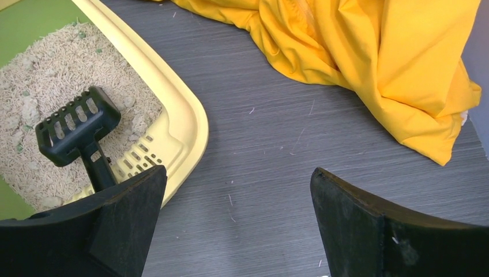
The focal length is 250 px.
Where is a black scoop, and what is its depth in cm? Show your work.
Position in the image: (78, 124)
Endpoints: (59, 166), (118, 124)
Size in pixels = √((118 - 59)² + (166 - 124)²) = 72 px
Real size ≈ 8.2 cm
Depth = focal length × real size / size in pixels = 250 × 8.2 / 72 = 28.5 cm
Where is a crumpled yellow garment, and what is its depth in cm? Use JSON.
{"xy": [374, 57], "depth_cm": 29.6}
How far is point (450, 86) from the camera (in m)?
0.323
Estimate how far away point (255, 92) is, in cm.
39.1
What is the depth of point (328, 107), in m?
0.382
